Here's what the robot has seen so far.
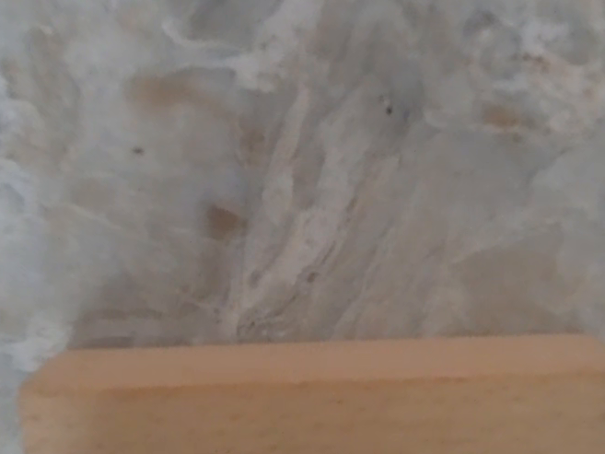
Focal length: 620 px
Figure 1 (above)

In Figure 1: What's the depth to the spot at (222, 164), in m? 0.085 metres
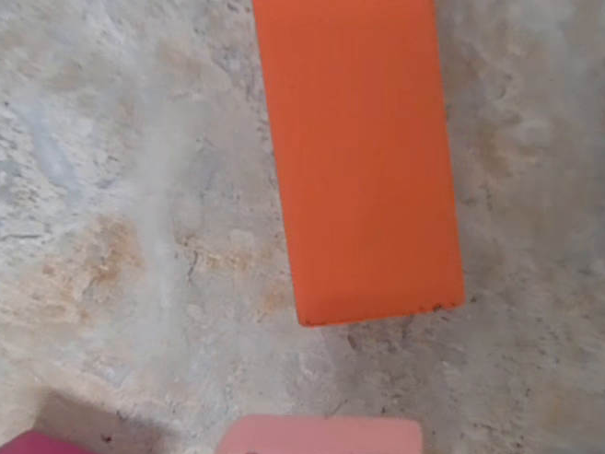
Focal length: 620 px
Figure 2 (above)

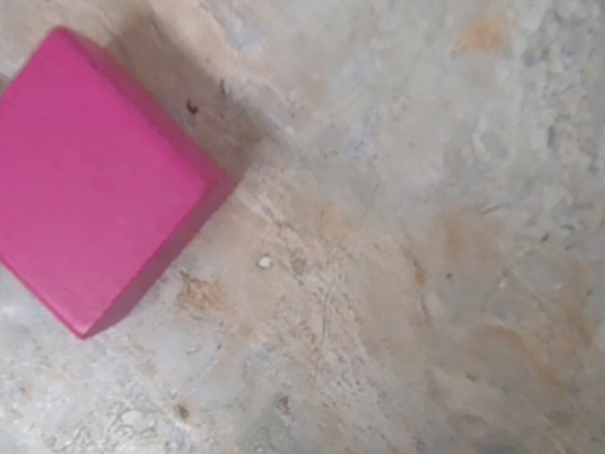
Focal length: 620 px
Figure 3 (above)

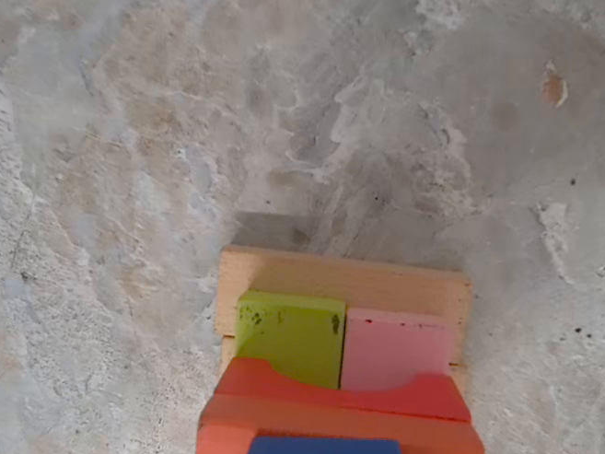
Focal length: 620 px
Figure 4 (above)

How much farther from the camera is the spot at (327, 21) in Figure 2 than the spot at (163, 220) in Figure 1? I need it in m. 0.020 metres
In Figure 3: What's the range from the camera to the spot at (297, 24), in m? 0.100 metres
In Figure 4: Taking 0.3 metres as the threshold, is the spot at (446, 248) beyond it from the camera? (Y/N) N
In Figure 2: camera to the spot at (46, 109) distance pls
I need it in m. 0.129 metres
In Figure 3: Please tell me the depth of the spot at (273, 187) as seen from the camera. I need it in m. 0.102 metres
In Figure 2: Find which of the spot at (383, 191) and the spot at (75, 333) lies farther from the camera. the spot at (75, 333)
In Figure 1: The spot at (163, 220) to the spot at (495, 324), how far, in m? 0.048 metres
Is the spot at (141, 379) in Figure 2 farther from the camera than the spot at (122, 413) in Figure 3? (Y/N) Y
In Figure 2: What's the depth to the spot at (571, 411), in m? 0.116 metres
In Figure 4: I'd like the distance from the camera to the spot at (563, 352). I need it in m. 0.193 metres
